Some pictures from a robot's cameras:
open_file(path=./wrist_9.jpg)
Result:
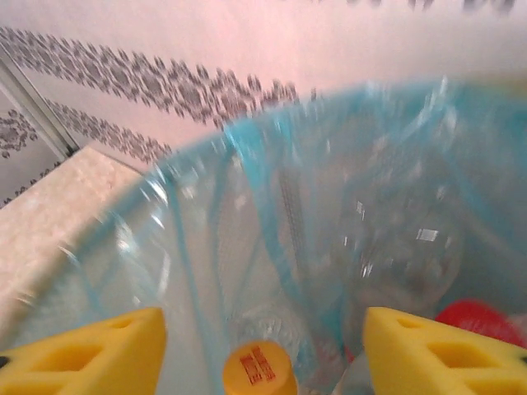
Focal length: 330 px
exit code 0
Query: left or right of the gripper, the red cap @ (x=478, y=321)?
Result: Right
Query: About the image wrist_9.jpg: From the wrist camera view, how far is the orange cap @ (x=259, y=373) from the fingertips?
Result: About 5.4 cm
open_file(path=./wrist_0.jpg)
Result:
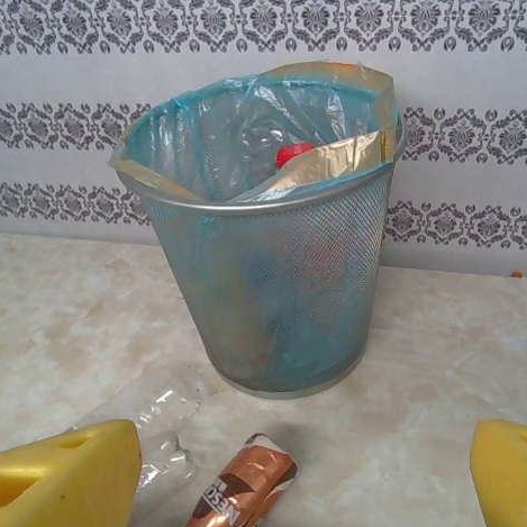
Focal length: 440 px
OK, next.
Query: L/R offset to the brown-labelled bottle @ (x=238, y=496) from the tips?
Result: Left 5.6 cm
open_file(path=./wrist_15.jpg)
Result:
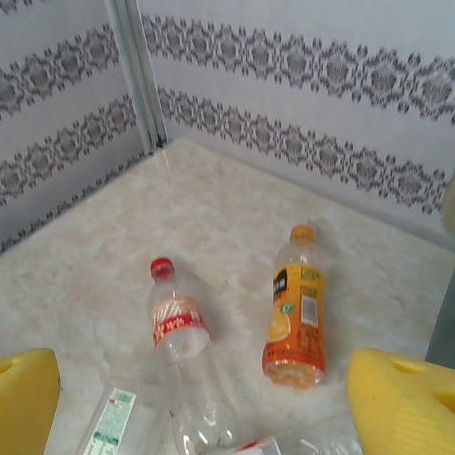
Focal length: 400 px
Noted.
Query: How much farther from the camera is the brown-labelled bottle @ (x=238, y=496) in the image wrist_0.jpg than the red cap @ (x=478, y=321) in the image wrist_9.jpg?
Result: 25.7 cm
